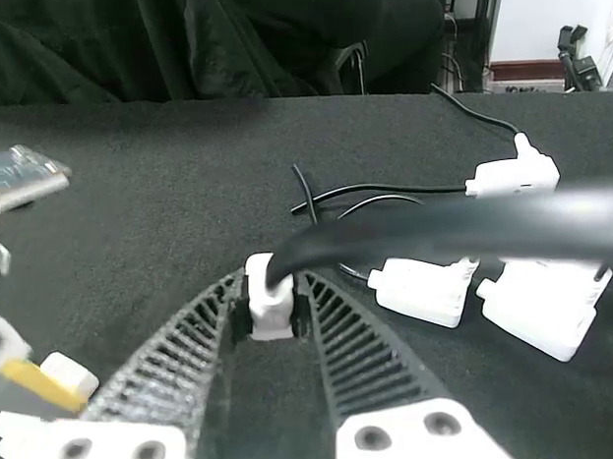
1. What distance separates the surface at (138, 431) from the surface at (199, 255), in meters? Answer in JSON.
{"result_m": 0.252}
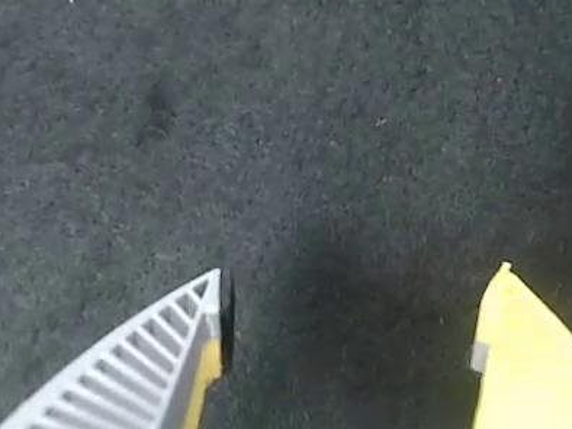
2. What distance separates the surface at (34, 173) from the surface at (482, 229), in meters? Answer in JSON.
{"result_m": 0.104}
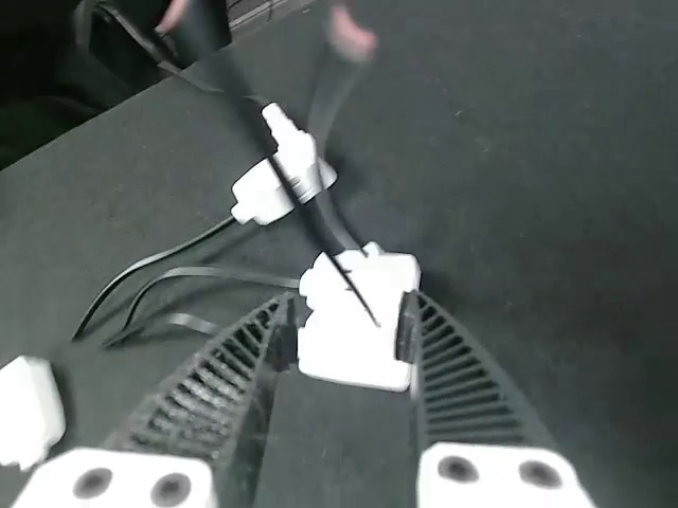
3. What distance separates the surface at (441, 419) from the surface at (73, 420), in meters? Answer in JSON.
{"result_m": 0.250}
